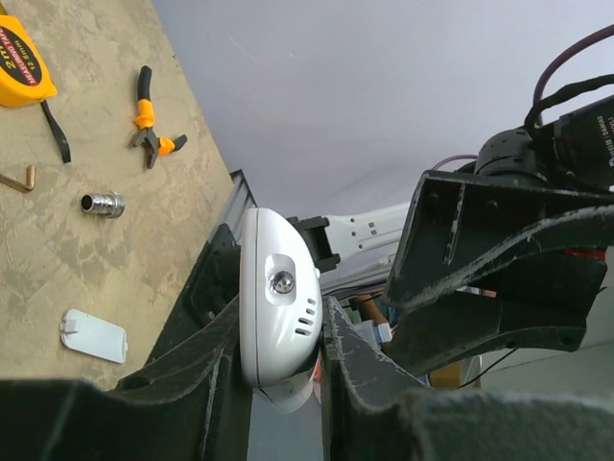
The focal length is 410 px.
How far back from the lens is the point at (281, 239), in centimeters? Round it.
Roughly 10 centimeters from the viewpoint.
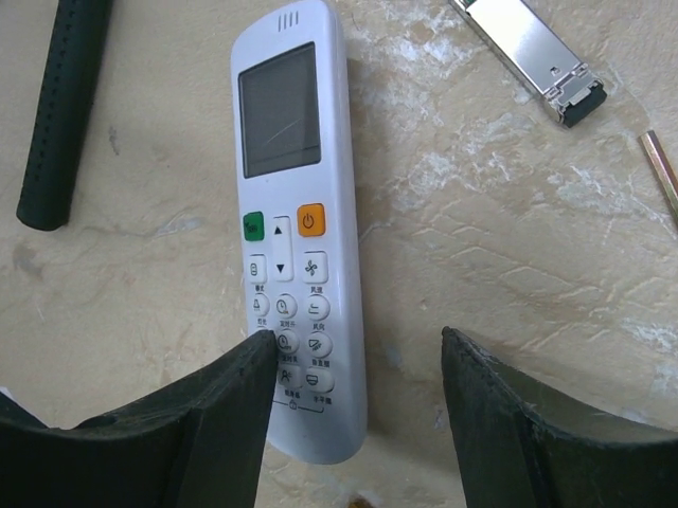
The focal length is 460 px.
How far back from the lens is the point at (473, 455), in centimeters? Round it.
Roughly 10 centimeters from the viewpoint.
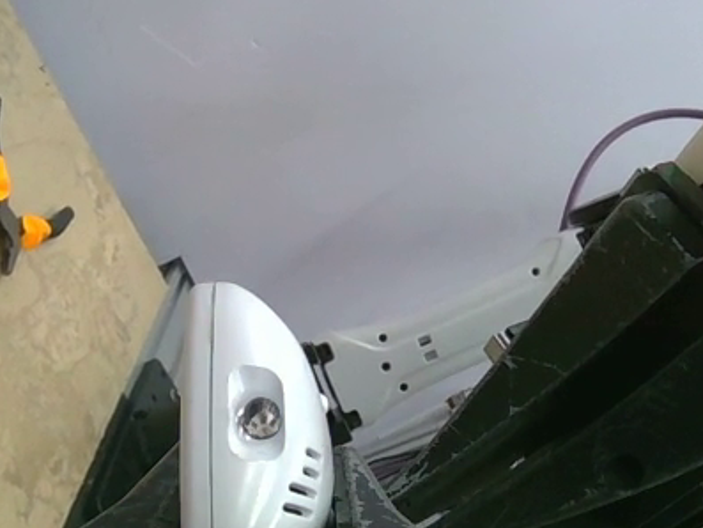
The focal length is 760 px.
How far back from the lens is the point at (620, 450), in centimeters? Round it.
Roughly 17 centimeters from the viewpoint.
